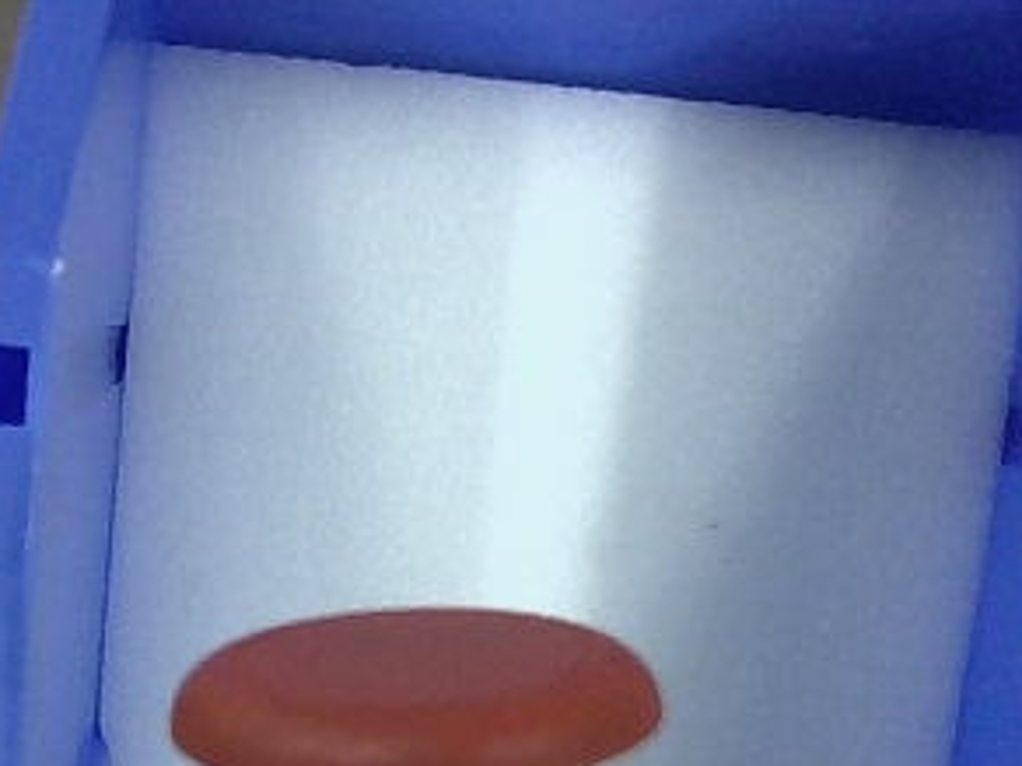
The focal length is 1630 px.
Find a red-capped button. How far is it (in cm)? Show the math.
Position in the image: (393, 704)
Opposite edges: (172, 719), (654, 692)
Size in the image = sqrt((654 - 172)**2 + (719 - 692)**2) = 483 px
Actual size ~ 4.3 cm
Depth = focal length * actual size / size in the image = 1630 * 4.3 / 483 = 14.5 cm
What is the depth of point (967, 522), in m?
0.331
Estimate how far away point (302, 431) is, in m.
0.324
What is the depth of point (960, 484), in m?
0.329
